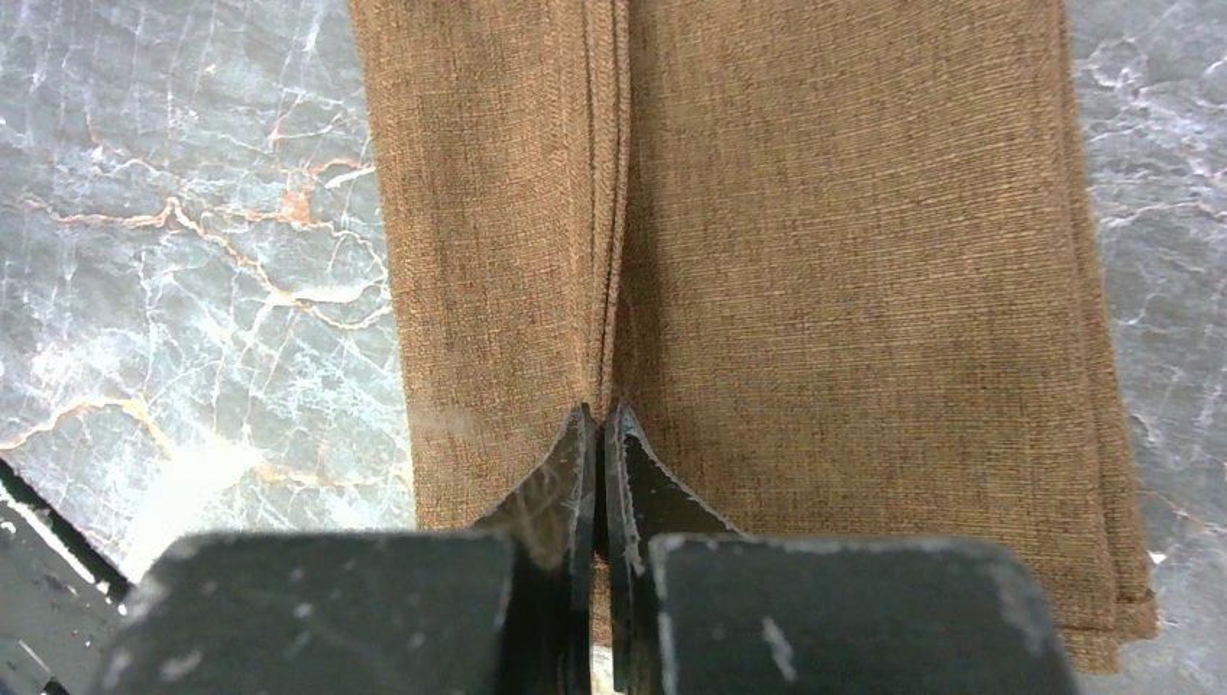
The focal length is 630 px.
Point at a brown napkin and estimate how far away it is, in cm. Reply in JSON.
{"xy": [769, 180], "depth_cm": 15.1}
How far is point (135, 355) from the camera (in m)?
0.201
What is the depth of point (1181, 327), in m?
0.137
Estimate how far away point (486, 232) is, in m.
0.166
